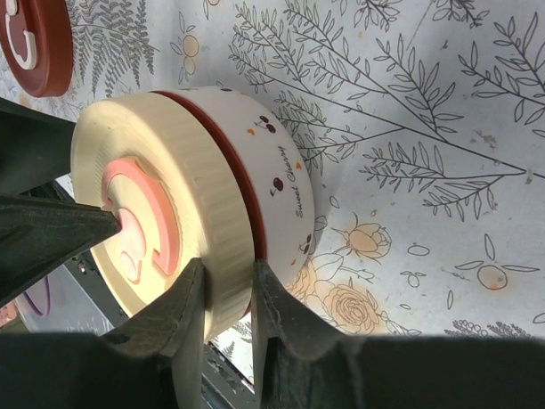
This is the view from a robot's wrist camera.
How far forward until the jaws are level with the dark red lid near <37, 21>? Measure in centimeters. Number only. 21.6
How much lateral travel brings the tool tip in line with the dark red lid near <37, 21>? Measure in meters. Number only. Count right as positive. -0.146
